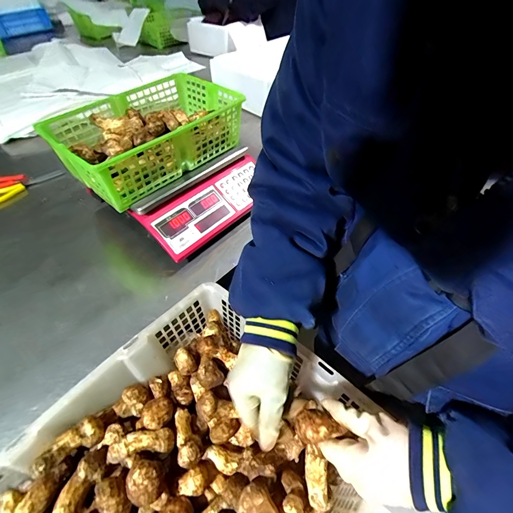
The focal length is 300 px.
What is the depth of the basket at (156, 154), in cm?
60.5
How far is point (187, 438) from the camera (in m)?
0.406
